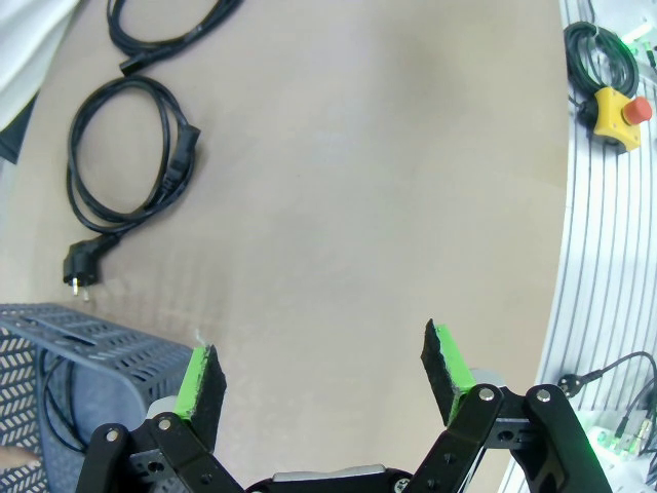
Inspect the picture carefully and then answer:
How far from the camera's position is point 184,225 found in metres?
0.32

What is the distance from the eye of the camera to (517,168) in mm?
311

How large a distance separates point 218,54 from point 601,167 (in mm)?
545

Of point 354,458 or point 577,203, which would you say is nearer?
point 354,458

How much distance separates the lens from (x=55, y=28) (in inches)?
11.79

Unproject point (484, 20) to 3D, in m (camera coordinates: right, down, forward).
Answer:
(0.165, -0.246, 0.317)

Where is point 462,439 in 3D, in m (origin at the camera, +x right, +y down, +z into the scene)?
(0.032, 0.045, 0.079)

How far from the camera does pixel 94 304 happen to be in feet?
1.03

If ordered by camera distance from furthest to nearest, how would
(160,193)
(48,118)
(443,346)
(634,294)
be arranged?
(634,294) > (48,118) > (160,193) > (443,346)

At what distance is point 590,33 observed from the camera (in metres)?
0.42

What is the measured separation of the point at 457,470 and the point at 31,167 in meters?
0.47

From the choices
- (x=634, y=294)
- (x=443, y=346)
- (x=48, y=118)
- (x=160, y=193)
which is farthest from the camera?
(x=634, y=294)

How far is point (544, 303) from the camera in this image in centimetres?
30.6

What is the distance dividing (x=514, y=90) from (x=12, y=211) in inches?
22.18

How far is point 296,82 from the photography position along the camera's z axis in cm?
31.8

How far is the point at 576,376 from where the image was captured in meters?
0.41

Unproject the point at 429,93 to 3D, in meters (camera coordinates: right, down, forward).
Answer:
(0.093, -0.146, 0.315)

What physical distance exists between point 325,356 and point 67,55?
0.45 meters

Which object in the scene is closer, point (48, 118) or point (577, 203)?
point (48, 118)

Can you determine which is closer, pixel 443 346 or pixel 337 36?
pixel 443 346

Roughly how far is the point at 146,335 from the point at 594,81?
0.70m

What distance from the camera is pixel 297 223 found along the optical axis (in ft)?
1.03

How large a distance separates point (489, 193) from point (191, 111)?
285 millimetres
